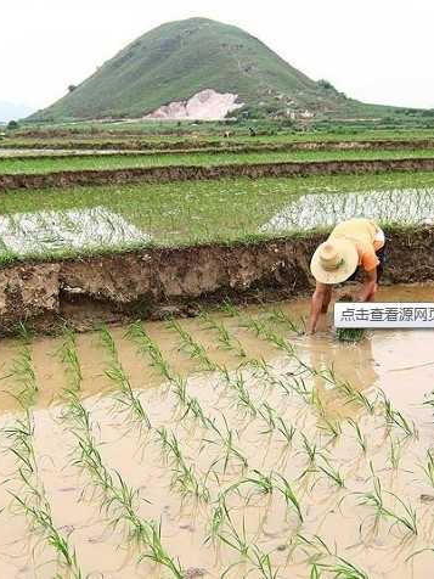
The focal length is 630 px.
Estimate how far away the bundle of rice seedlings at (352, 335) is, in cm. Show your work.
Edges: (335, 335), (365, 335)
True size ≈ 25.2 cm
Apparent size = 365 − 335 = 30 px
Distance = focal length × true size / apparent size = 630 × 25.2 / 30 = 529.2 cm
